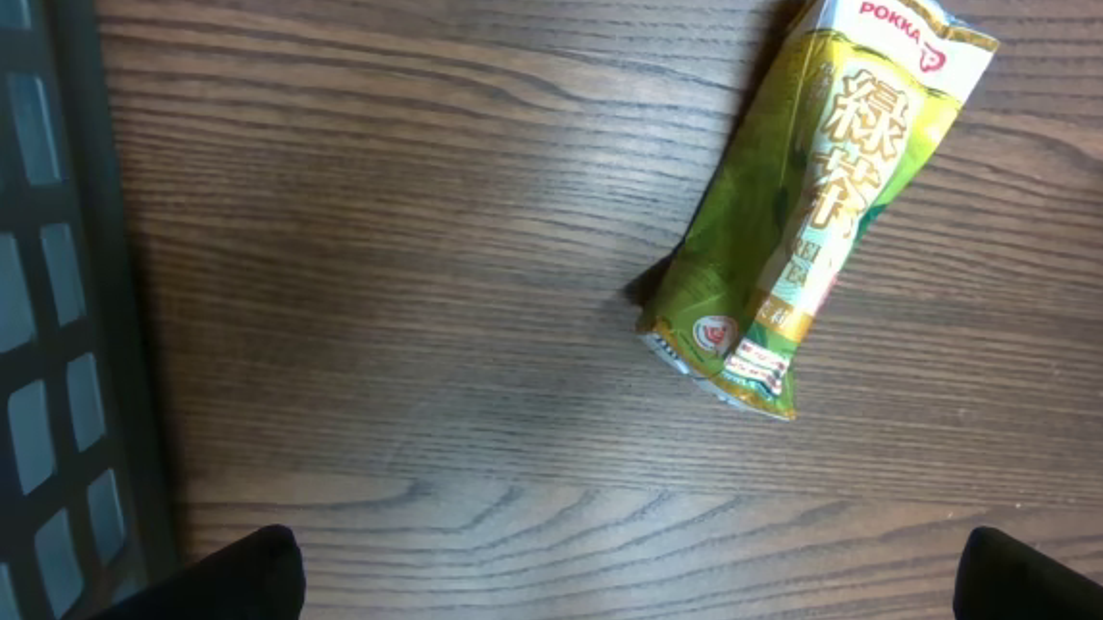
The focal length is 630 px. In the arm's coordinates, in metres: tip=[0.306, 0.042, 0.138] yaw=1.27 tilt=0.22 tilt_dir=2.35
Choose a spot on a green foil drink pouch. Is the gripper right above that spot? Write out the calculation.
Green foil drink pouch: at (882, 60)
Spot straight below the gripper: (575, 328)
Gap right in the image ≈ 0.083 m
Gap up in the image ≈ 0.089 m
Image right, in the arm's axes = (cos(yaw), sin(yaw)) = (cos(1.27), sin(1.27)) = (0.296, 0.955)
Image up, in the arm's axes = (-sin(yaw), cos(yaw)) = (-0.955, 0.296)
Move = gap right × image right + gap up × image up = 0.083 × (0.296, 0.955) + 0.089 × (-0.955, 0.296) = (-0.060, 0.106) m
New position = tip + move = (0.306, 0.042) + (-0.060, 0.106) = (0.246, 0.148) m
Length of the move = √((-0.060)² + 0.106²) = 0.122 m
Lined up (within 0.02 m)? 0.122 ≥ 0.02, so no
